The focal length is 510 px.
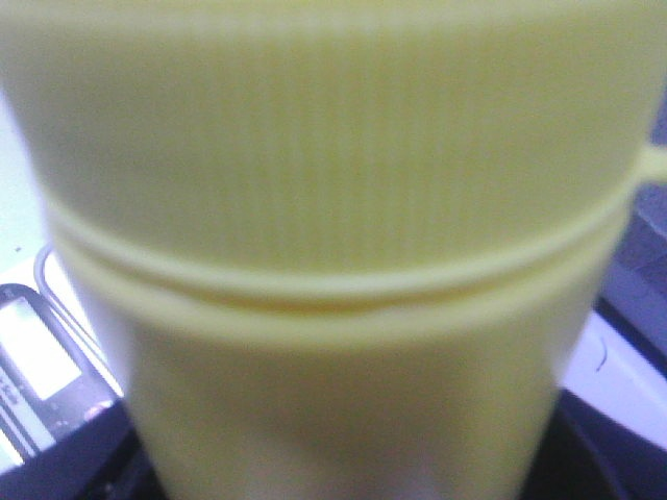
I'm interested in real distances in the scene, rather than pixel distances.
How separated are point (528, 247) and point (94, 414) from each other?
0.741ft

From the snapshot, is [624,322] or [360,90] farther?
[624,322]

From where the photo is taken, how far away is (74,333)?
268 millimetres

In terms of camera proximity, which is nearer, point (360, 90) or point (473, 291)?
point (360, 90)

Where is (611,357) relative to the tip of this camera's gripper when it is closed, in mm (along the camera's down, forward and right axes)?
(58, 273, 208)

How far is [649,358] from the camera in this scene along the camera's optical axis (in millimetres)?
397

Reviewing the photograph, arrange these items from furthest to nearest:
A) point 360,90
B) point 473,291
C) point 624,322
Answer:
point 624,322
point 473,291
point 360,90

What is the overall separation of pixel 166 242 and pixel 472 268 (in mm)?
39

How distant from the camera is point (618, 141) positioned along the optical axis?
12.0 cm

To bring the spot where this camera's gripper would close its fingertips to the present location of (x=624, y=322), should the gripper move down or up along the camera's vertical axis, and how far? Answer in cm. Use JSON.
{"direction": "down", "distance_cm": 3.3}

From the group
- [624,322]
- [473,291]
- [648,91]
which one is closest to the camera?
[473,291]

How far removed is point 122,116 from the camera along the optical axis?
55 millimetres

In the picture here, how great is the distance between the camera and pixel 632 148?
14.0cm

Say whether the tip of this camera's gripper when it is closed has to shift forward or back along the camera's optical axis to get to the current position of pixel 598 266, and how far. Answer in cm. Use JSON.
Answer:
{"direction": "forward", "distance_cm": 3.5}

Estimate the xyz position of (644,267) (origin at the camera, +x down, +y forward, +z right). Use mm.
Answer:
(20, 348, 211)

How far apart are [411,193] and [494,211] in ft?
0.07

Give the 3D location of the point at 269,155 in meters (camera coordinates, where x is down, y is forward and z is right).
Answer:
(-0.008, 0.047, -0.006)

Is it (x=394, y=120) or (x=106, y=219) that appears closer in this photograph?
(x=394, y=120)

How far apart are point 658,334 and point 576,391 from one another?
0.257ft

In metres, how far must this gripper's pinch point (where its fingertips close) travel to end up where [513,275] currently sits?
0.05

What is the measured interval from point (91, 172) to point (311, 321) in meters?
0.04

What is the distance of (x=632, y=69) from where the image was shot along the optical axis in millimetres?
89

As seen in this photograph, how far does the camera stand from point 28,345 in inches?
10.42

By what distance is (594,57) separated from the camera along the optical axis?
7.2 cm

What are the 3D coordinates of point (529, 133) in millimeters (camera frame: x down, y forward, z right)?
(-13, 64, 25)

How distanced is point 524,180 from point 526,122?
1.6 centimetres

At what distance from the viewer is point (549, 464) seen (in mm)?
67
